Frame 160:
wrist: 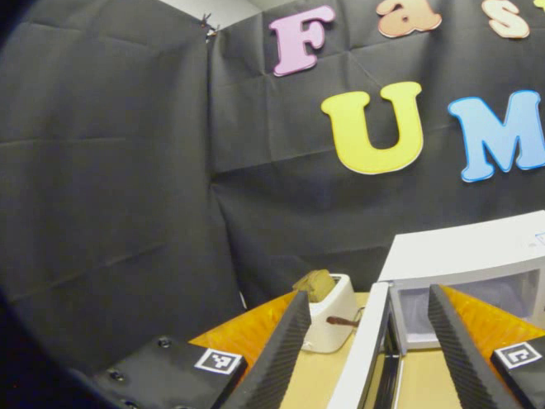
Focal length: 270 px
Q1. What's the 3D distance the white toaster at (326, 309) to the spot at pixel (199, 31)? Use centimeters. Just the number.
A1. 141.8

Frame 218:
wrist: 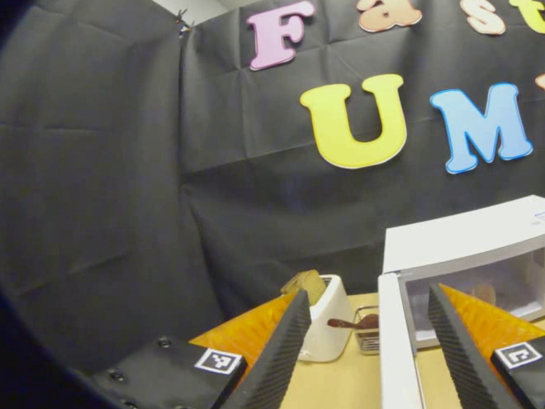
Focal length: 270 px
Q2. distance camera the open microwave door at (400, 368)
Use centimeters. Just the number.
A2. 18.6

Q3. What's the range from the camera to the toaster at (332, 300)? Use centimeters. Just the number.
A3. 55.3

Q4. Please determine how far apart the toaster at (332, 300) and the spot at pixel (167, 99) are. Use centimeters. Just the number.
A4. 92.2

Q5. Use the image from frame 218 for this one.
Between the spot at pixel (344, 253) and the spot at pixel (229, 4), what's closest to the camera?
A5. spot at pixel (344, 253)

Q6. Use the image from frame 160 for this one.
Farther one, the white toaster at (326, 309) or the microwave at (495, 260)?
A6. white toaster

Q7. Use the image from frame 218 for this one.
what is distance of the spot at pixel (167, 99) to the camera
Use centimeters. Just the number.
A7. 88.1

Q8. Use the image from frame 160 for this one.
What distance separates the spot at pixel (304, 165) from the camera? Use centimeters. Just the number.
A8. 89.0

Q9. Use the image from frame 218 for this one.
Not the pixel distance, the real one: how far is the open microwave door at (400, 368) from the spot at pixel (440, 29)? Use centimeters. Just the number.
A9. 112.1

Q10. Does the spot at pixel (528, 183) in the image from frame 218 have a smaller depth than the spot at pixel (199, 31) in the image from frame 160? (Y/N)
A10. Y

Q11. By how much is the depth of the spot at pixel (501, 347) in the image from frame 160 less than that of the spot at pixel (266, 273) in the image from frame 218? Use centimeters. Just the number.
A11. 84.7

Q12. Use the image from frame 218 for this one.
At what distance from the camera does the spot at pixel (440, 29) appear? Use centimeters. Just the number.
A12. 61.7

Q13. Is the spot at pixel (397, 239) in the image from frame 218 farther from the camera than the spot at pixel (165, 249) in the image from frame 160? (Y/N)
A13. N

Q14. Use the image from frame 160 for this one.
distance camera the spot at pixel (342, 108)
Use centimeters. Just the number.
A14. 81.4

